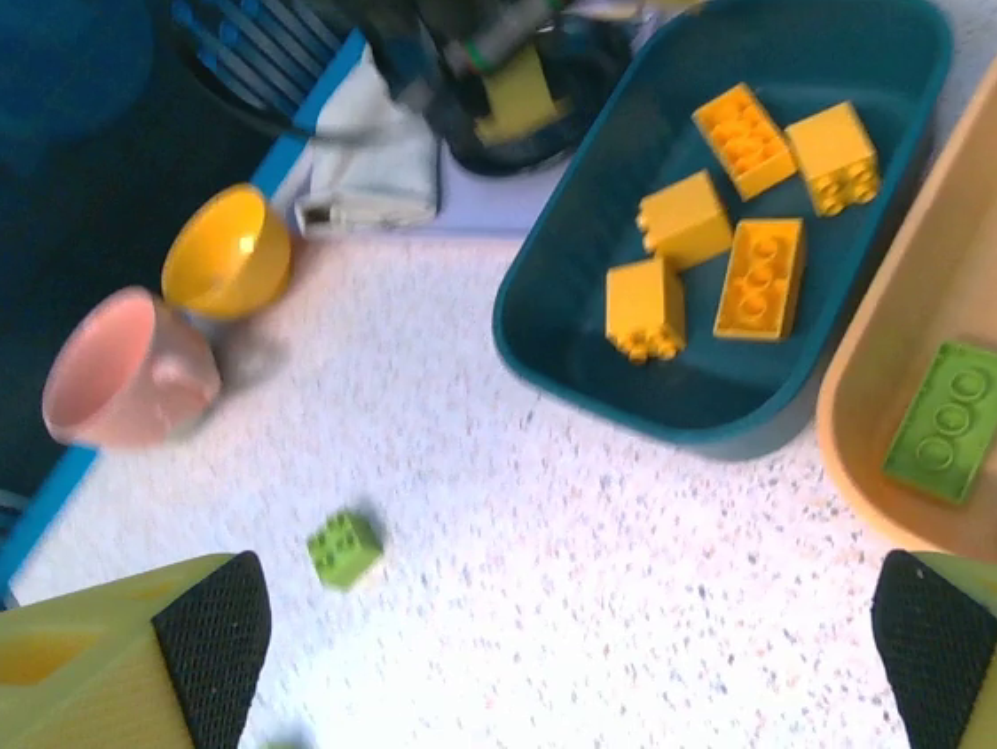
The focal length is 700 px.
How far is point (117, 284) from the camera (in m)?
0.64
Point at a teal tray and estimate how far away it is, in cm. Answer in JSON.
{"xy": [811, 48], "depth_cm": 37.6}
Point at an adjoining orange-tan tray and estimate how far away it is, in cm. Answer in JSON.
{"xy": [980, 270], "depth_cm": 30.6}
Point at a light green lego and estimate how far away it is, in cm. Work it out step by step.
Position in the image: (346, 549)
Opposite edges: (321, 528), (364, 571)
Apparent size = √((364 − 321)² + (571 − 528)²) = 61 px
Real size ≈ 3.5 cm
Distance from the camera = focal length × real size ÷ apparent size = 700 × 3.5 ÷ 61 = 40.2 cm
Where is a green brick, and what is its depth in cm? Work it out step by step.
Position in the image: (953, 419)
Opposite edges: (921, 489), (984, 350)
Apparent size = √((984 − 921)² + (489 − 350)²) = 153 px
Real size ≈ 6.4 cm
Distance from the camera = focal length × real size ÷ apparent size = 700 × 6.4 ÷ 153 = 29.3 cm
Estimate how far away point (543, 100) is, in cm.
29.2
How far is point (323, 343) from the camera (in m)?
0.51
